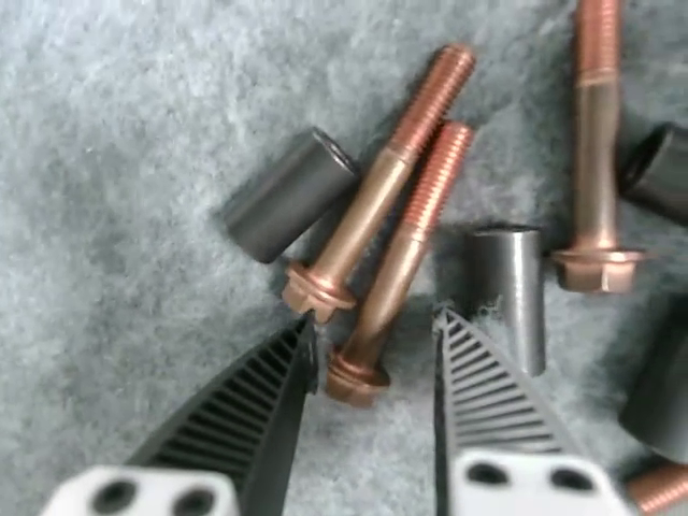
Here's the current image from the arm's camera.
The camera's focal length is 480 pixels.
The distance between the lens and the grey sleeve at (511, 284) is 0.108 metres.
Seen from the camera, the surface at (456, 53) lies at a depth of 0.112 metres.
The depth of the black sleeve at (291, 194) is 0.118 metres.
Measured in 3D, the distance from the grey sleeve at (511, 284) to the black sleeve at (291, 194) is 0.055 metres.
